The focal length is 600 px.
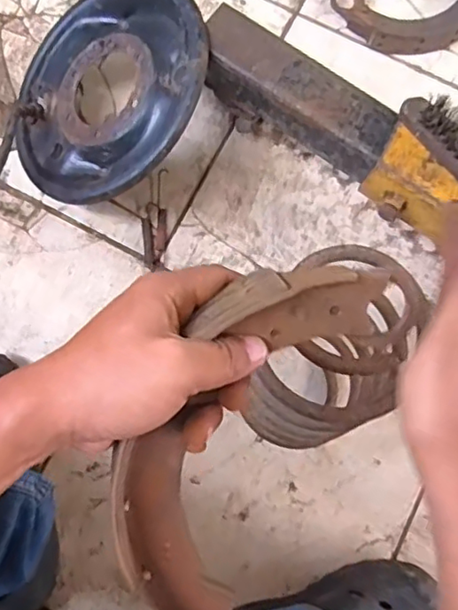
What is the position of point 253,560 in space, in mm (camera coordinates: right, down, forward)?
(26, 290, 700)

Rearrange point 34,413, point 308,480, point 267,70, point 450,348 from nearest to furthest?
point 34,413
point 450,348
point 267,70
point 308,480

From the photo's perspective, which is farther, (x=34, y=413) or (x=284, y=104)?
(x=284, y=104)

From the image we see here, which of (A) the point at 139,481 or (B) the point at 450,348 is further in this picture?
(A) the point at 139,481

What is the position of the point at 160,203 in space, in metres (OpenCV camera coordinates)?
(-0.088, -0.130, 0.753)

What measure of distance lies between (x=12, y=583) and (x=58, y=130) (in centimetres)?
48.9

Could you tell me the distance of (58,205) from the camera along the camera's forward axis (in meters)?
0.760

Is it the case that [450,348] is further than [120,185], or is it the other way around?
[120,185]

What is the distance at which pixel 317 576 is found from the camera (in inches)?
27.83

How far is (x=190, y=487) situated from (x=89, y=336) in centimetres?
45.5

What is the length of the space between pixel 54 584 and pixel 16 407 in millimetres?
496

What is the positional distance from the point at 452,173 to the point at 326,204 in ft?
0.643

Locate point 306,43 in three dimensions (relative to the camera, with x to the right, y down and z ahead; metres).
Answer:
(0.103, -0.354, 0.809)

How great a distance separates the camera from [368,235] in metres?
0.774

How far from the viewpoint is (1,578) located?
0.557m

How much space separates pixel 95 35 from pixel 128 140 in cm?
17.5

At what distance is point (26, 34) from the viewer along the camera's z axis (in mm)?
788

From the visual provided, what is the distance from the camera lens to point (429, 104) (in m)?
0.579

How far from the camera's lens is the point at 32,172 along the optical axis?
0.705m

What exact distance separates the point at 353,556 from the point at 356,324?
0.480m

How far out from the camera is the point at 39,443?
26.8 centimetres

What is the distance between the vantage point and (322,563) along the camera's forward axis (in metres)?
0.710

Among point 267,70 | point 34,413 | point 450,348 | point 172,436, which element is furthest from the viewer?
point 267,70
